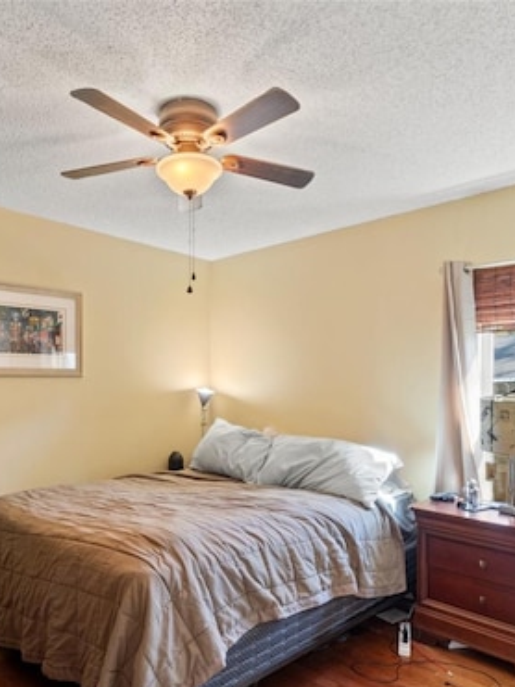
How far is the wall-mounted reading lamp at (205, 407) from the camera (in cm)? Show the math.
Opposite edges: (201, 387), (207, 429)
True size ≈ 36.2 cm
Size in pixels = √((207 - 201)² + (429 - 387)²) = 42 px
Focal length ≈ 540 px
Depth = focal length · true size / size in pixels = 540 · 36.2 / 42 = 465.4 cm
